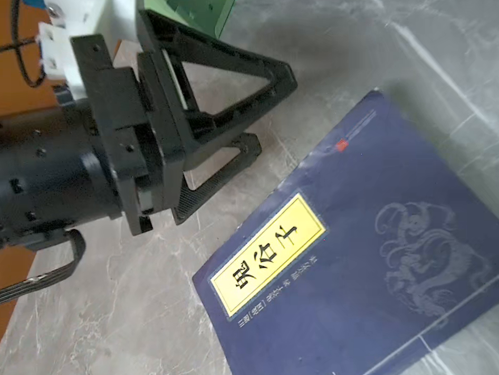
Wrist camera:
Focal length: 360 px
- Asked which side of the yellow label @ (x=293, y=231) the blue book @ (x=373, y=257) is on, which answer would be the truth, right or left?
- Right
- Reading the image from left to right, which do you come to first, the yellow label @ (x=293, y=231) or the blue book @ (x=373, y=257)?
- The yellow label
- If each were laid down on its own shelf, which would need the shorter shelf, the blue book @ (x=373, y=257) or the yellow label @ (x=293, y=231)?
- The yellow label
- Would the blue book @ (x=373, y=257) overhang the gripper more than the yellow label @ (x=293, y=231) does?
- Yes
